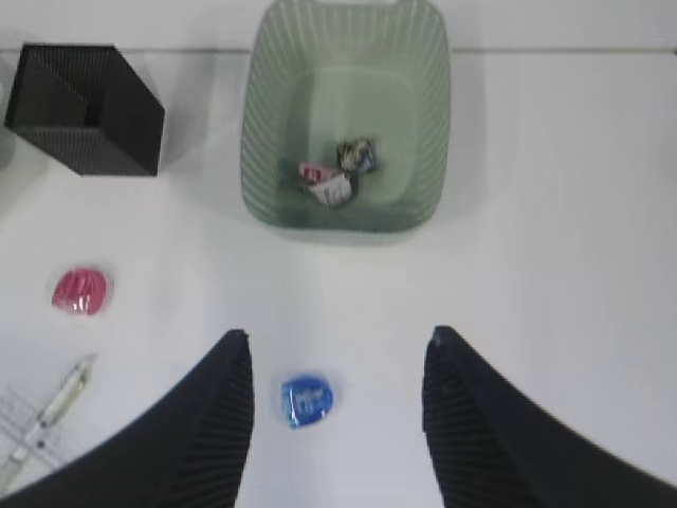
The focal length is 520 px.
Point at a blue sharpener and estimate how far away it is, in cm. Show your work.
Location: (307, 400)
Edges: (281, 407), (333, 390)
Size in pixels = sqrt((333 - 281)**2 + (407 - 390)**2) = 55 px
True size ~ 4.2 cm
Depth = focal length * true size / size in pixels = 520 * 4.2 / 55 = 39.7 cm
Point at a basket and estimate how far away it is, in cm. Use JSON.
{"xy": [264, 127], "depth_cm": 44.8}
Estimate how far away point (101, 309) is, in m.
0.452
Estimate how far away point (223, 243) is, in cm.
46.2
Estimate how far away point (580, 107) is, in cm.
47.8
